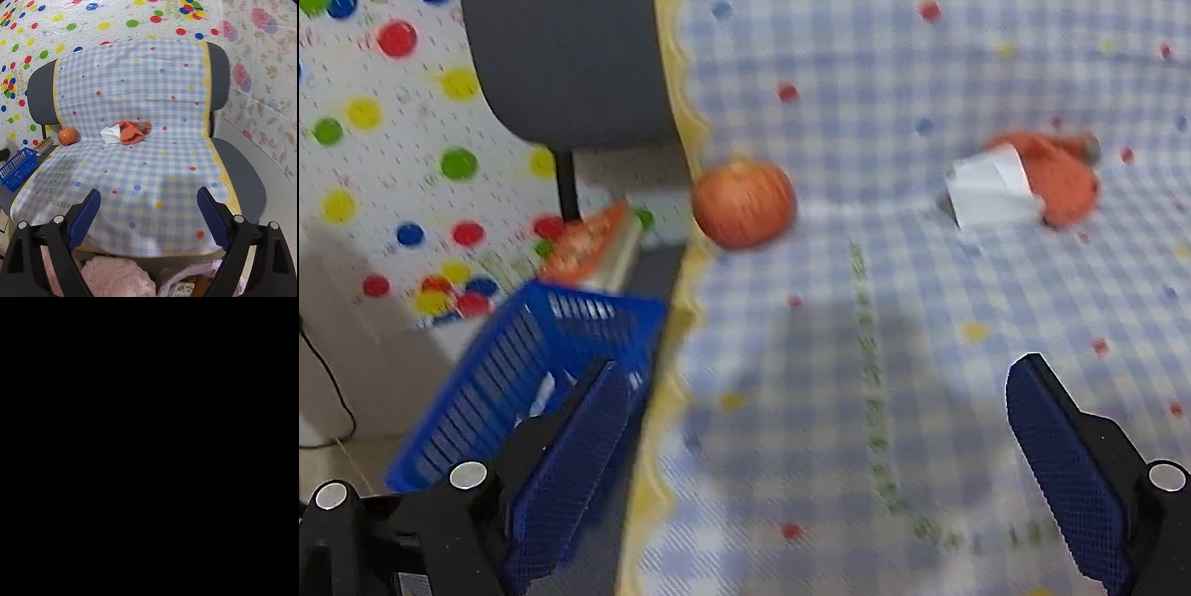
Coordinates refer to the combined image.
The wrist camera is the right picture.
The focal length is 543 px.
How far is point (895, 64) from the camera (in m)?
0.410
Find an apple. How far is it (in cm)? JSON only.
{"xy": [745, 201], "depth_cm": 41.3}
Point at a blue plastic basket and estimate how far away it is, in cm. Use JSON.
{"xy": [538, 385], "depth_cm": 31.5}
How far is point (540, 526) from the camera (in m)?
0.065
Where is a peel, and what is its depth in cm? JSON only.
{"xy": [1060, 180], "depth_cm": 40.5}
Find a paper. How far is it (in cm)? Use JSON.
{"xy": [988, 192], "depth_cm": 40.8}
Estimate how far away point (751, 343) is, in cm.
35.2
